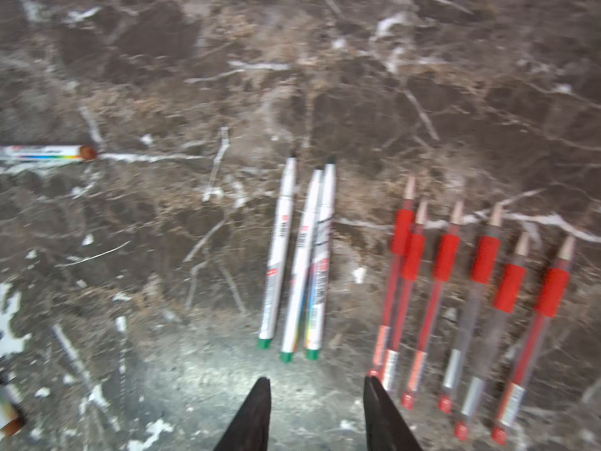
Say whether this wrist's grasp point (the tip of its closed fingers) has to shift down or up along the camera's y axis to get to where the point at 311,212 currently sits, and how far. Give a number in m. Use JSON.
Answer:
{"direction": "up", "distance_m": 0.059}

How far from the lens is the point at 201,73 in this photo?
0.204 metres

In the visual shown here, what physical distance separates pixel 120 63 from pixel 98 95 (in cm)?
3.0

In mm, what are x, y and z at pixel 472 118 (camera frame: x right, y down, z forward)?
(122, -71, 173)

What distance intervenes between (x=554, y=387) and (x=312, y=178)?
211 millimetres

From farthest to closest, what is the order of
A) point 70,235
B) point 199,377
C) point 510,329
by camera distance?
point 70,235 → point 199,377 → point 510,329

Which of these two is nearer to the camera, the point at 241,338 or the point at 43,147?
the point at 241,338

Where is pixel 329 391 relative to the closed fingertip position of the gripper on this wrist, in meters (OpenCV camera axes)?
(0.017, 0.061, 0.087)

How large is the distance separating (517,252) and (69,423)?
14.12 inches

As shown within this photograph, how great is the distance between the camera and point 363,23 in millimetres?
186

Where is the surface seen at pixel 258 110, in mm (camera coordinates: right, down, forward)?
(-32, -82, 196)

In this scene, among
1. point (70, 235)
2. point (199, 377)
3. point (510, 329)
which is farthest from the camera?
point (70, 235)

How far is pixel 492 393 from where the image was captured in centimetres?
16.4

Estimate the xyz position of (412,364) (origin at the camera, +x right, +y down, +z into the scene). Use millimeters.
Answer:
(78, 91, 172)

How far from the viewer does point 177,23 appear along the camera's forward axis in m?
0.209

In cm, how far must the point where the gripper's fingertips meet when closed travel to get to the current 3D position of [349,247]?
10.0

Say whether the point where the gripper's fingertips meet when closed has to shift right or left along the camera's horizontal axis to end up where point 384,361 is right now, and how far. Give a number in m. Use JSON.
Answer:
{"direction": "right", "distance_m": 0.053}

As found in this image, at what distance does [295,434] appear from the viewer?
0.184 m

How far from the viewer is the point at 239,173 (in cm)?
19.7

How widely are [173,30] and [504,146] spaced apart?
26.5 centimetres

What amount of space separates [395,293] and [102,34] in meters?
0.302

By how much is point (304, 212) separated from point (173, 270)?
0.110m

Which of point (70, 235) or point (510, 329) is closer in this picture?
point (510, 329)

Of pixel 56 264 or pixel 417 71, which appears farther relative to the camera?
pixel 56 264

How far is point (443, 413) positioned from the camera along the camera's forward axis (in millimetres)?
169

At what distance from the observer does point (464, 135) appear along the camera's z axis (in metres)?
0.173

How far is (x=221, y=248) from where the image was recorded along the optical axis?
0.197 m
